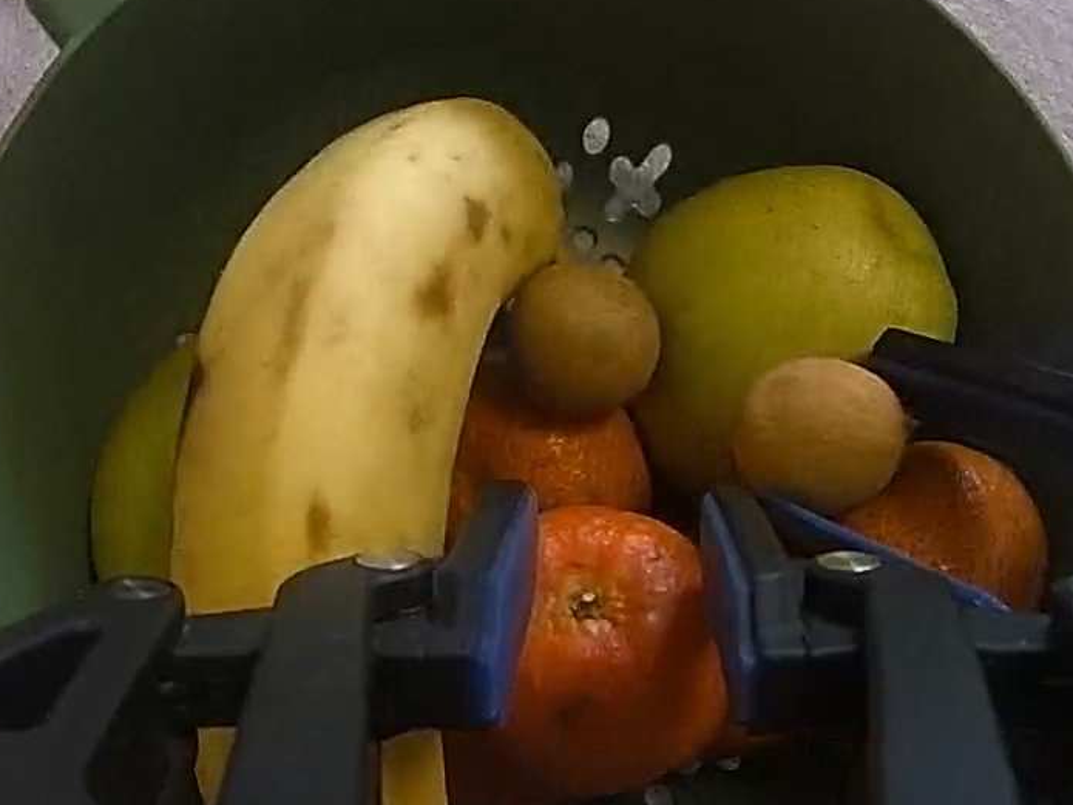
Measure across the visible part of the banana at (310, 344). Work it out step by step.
Actual size ≈ 3.8 cm
Opposite edges: (208, 305), (466, 405)
Size in pixels = √((466 − 208)² + (405 − 305)²) = 277 px
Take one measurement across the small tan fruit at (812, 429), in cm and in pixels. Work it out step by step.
Actual size ≈ 2.5 cm
Opposite edges: (743, 406), (900, 459)
Size in pixels = √((900 − 743)² + (459 − 406)²) = 166 px
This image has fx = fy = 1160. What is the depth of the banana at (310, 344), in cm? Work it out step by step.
Distance = focal length × actual size / size in pixels = 1160 × 3.8 / 277 = 15.9 cm
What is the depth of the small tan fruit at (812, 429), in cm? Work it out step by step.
Distance = focal length × actual size / size in pixels = 1160 × 2.5 / 166 = 17.5 cm
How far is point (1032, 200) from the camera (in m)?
0.196
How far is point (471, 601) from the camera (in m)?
0.111
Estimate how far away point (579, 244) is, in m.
0.248
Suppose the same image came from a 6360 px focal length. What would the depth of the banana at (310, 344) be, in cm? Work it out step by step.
Distance = focal length × actual size / size in pixels = 6360 × 3.8 / 277 = 87.2 cm
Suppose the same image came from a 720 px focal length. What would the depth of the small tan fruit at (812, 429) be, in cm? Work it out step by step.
Distance = focal length × actual size / size in pixels = 720 × 2.5 / 166 = 10.8 cm
